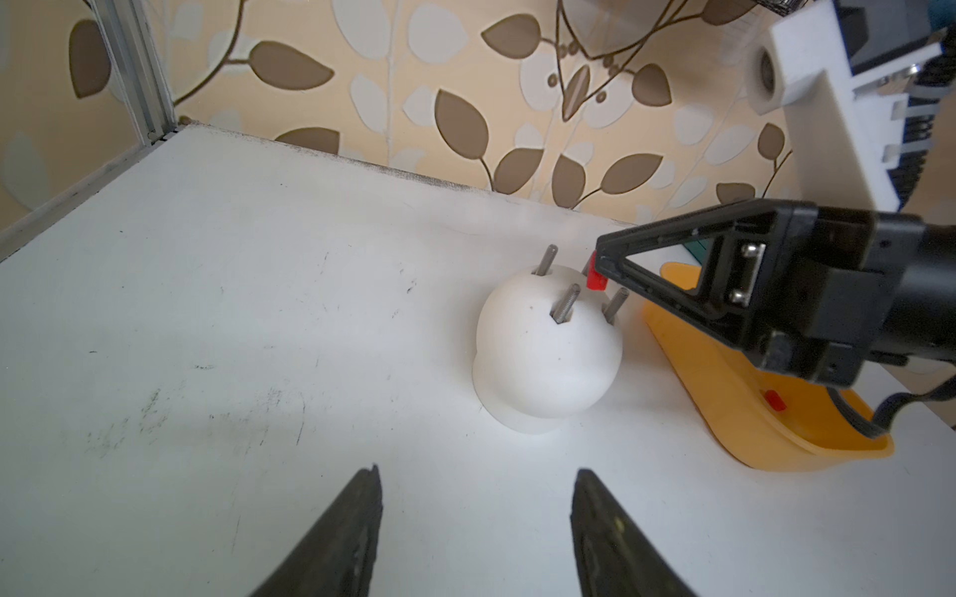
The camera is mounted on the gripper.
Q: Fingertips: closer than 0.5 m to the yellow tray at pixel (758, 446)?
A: Yes.
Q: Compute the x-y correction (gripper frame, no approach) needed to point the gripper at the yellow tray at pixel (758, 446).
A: Right by 0.256 m and down by 0.162 m.
